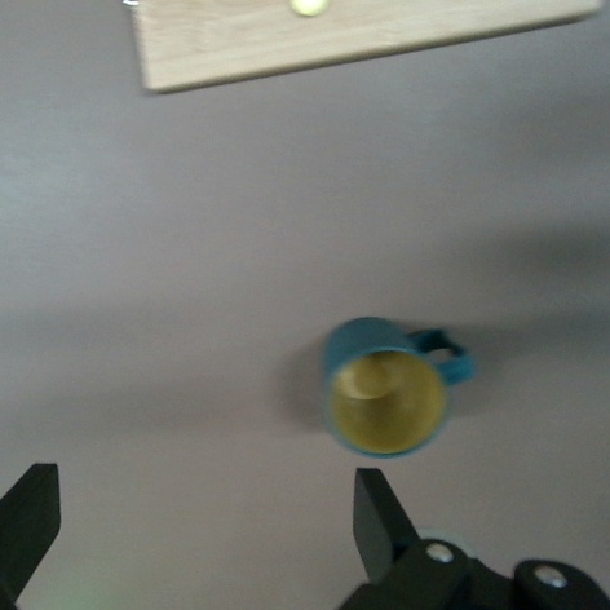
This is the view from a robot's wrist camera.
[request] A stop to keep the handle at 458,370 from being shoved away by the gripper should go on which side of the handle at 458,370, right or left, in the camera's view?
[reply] Right
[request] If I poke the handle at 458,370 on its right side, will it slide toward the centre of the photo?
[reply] Yes
